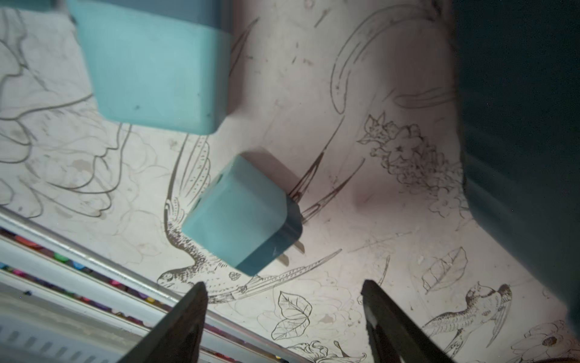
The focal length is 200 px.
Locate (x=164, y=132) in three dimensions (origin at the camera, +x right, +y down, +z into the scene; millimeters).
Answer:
(-57, -20, 96)

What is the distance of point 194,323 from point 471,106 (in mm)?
143

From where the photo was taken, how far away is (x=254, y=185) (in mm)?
89

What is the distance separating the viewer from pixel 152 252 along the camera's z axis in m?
0.130

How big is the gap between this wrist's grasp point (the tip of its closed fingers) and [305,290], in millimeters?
71

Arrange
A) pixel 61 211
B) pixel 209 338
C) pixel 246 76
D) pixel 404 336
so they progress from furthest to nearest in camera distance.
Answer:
pixel 209 338
pixel 61 211
pixel 246 76
pixel 404 336

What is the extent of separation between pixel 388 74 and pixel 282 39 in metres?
0.049

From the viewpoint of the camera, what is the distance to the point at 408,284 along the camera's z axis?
0.162 meters

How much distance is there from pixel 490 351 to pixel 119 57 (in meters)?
0.389

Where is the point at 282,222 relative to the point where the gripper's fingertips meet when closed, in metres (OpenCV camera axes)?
(-0.002, -0.032, -0.003)

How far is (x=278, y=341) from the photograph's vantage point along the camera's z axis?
19.0cm

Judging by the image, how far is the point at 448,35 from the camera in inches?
3.39

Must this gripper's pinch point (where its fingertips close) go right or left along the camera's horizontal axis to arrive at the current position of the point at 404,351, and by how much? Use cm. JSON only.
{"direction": "right", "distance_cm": 3.8}

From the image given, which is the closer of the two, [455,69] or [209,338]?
[455,69]

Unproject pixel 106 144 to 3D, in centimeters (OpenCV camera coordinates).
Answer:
(-8.6, -1.5, 9.7)

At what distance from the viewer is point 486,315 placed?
0.627 feet

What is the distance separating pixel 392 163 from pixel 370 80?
0.044m

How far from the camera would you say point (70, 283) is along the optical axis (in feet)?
0.447

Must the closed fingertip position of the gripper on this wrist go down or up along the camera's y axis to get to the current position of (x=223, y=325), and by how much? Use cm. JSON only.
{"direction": "down", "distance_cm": 6.3}

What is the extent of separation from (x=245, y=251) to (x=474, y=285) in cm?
19.6

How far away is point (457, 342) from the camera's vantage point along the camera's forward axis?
0.701 feet

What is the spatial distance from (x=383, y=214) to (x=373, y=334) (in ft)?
0.204

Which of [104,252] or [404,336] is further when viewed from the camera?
[104,252]

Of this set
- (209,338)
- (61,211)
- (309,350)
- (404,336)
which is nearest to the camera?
(404,336)

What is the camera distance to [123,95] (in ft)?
0.212

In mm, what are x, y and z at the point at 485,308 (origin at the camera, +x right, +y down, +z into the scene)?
(182, 110, 185)

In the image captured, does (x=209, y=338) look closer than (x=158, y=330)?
No
